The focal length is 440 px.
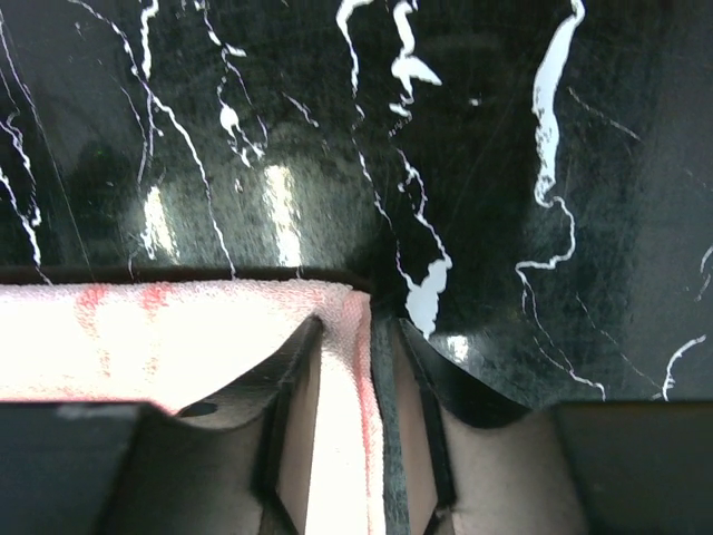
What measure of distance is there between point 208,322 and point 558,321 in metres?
0.118

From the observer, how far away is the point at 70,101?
0.140 metres

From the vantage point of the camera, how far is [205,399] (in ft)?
0.268

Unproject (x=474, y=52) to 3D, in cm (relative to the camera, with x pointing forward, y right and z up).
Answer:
(11.6, 3.0, 5.9)

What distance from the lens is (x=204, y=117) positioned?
0.442 ft

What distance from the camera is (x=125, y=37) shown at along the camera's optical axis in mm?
129

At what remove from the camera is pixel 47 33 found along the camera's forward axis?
0.133 m

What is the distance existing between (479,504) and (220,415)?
0.041m

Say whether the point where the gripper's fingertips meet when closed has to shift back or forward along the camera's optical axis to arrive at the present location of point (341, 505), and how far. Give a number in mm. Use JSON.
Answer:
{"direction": "forward", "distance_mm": 26}

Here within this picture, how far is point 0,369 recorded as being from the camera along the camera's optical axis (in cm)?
17.1

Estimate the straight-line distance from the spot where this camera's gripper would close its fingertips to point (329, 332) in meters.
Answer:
0.009

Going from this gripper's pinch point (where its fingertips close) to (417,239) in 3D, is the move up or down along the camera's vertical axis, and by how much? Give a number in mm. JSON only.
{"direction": "up", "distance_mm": 30}

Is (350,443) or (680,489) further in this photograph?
(350,443)

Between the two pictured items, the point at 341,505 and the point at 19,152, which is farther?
the point at 341,505

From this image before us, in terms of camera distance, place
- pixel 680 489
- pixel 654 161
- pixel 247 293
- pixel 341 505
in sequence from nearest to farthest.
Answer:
pixel 680 489 → pixel 654 161 → pixel 247 293 → pixel 341 505

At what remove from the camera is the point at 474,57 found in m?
0.116

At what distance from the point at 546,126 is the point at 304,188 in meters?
0.073

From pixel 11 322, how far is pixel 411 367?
0.507 feet

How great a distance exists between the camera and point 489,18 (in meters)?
0.112

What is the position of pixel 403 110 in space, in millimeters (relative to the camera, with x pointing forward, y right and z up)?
(125, 12, 46)

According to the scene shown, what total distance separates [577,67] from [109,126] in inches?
5.59

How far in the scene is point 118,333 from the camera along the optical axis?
156 millimetres

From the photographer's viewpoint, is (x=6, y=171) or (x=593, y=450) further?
(x=6, y=171)

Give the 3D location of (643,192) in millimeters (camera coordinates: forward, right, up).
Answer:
(122, 80, 23)

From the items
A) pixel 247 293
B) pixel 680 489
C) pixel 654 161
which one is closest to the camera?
pixel 680 489

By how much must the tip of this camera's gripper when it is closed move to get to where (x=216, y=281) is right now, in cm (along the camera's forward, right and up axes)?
(0.6, -5.0, 1.6)

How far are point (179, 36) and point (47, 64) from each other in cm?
4.7
